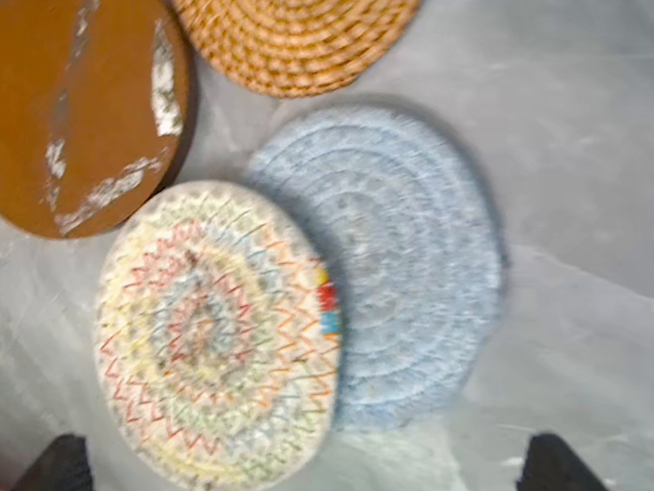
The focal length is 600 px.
The distance between the camera and the point at (418, 155) comes out to 21.8 centimeters.
The point at (300, 132) is at a depth of 22.8 centimeters.
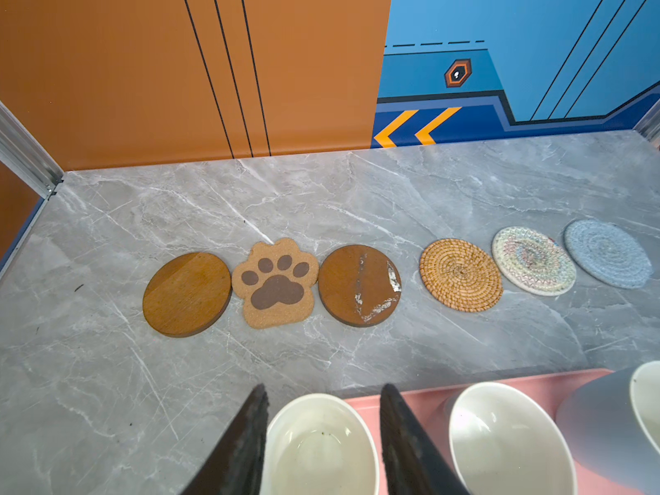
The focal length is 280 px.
The distance between the camera and the point at (18, 333) comes out to 33.4 centimeters.
The point at (501, 136) is at a depth of 58.2 centimeters.
